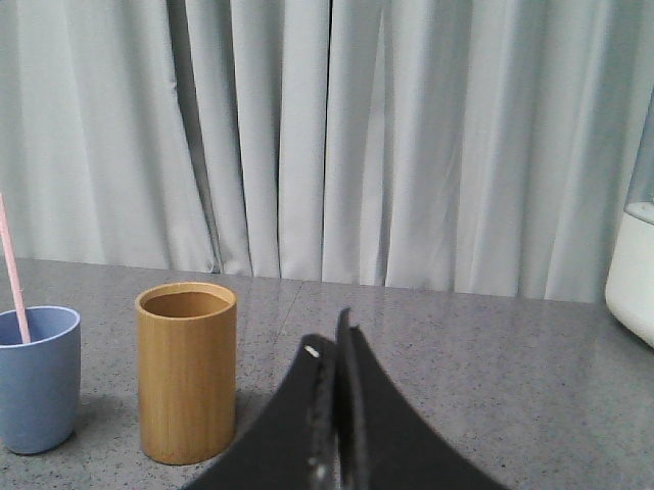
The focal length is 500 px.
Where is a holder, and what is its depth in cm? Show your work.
Pixel: (186, 371)
Endpoints: (186, 282), (186, 464)
Size in the image = 464 - 282 = 182 px
True size: about 15.1 cm
Depth = focal length * true size / size in the image = 500 * 15.1 / 182 = 41.5 cm
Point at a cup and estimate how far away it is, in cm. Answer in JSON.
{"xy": [36, 379], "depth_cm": 39.7}
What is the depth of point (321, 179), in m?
0.813
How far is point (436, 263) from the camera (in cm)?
83.2
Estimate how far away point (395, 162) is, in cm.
80.3
